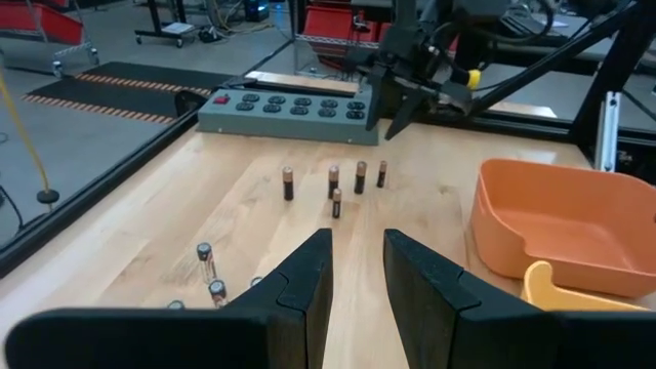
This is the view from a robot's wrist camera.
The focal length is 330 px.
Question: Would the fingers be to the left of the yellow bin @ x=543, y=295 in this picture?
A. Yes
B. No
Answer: A

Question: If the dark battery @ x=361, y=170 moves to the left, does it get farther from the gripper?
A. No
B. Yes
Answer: A

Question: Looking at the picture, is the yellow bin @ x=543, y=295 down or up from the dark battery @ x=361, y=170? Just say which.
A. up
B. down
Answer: B

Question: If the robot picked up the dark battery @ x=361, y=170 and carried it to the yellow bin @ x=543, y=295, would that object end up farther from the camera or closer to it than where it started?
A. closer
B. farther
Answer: A

